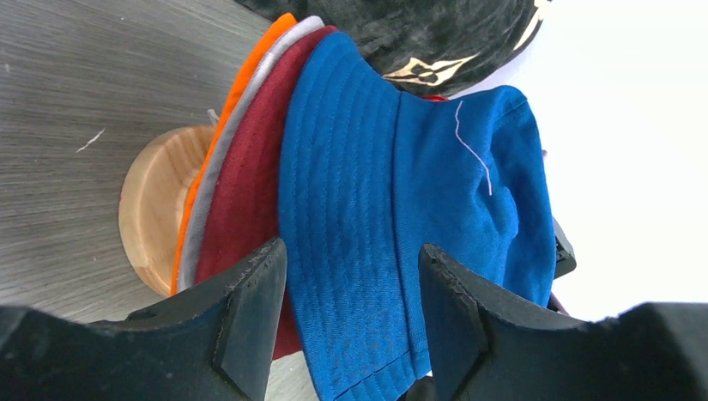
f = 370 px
Operator: Give an estimate of the distance between point <694, 250> and point <39, 301>.
1) 48.6 centimeters 2) 94.4 centimeters
Robot: 2) 94.4 centimeters
Operator: which is nearer, point <675, 70> or point <401, 229>
1) point <675, 70> 2) point <401, 229>
Robot: 2) point <401, 229>
Operator: what depth is point <411, 238> at
1) 17.3 centimeters 2) 9.8 centimeters
Robot: 1) 17.3 centimeters
Operator: Along the camera's viewing axis, how much farther is point <694, 250> than point <39, 301>?
1) 22.2 centimeters 2) 45.7 centimeters
Robot: 2) 45.7 centimeters
Operator: Which lies at the greater depth: point <274, 116> or point <259, 304>?
1) point <259, 304> 2) point <274, 116>
Robot: 2) point <274, 116>
Operator: In the actual world, point <401, 229> is how far from point <675, 70>?
1) 15.1 centimeters 2) 45.5 centimeters 3) 78.9 centimeters 4) 26.2 centimeters
Robot: 3) 78.9 centimeters
